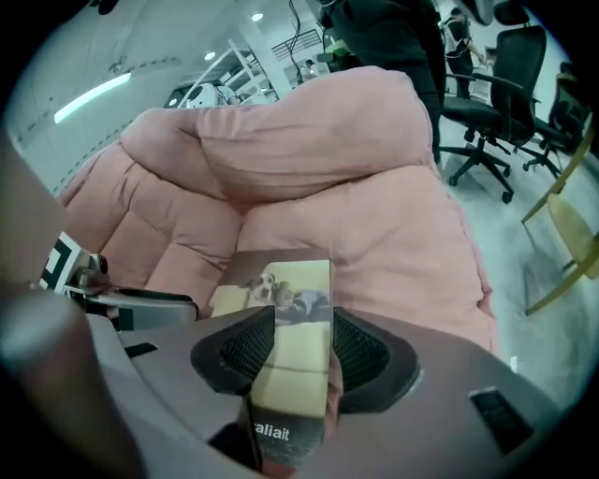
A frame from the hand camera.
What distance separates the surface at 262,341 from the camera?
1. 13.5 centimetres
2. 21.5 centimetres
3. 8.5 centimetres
3.
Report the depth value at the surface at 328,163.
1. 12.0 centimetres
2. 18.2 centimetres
2.
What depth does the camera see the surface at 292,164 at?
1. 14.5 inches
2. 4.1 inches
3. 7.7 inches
3.
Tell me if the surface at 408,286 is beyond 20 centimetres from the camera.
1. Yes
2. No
2.
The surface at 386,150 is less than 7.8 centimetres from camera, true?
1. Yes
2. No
2.
